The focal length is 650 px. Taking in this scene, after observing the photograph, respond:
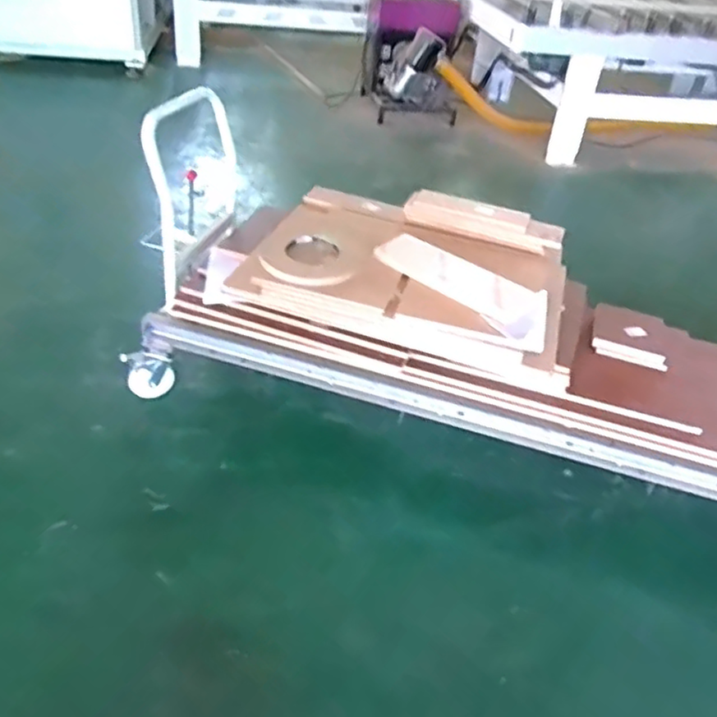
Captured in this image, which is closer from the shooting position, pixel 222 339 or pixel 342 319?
pixel 342 319

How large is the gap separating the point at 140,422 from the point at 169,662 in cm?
87.3

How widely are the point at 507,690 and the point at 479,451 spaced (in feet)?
2.71

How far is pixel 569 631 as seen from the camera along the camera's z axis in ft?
5.62

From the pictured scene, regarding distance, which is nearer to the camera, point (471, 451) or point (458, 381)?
point (458, 381)

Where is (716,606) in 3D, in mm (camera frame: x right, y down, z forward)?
(971, 667, 1845)

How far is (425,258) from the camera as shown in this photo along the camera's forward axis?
1887 millimetres

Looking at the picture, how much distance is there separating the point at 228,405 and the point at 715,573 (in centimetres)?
156.4

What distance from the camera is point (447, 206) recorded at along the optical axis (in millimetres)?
2203

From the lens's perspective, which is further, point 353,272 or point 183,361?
point 183,361

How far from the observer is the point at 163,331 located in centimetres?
208.6

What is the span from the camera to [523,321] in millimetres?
1743

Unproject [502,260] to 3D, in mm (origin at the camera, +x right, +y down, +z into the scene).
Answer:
(454, -311, 2047)

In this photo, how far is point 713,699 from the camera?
5.080 ft

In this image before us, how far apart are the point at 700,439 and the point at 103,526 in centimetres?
169.2

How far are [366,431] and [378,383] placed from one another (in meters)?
0.33

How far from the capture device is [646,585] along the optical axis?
73.30 inches

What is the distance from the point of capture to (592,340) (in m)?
2.08

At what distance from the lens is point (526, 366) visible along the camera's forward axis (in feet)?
5.61

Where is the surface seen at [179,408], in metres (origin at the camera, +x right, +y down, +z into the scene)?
(-0.594, 0.162, 2.190)

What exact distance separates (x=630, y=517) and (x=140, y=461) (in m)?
1.57

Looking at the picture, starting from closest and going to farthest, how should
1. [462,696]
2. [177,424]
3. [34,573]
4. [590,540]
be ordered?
1. [462,696]
2. [34,573]
3. [590,540]
4. [177,424]

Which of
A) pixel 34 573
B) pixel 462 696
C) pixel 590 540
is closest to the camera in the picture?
pixel 462 696
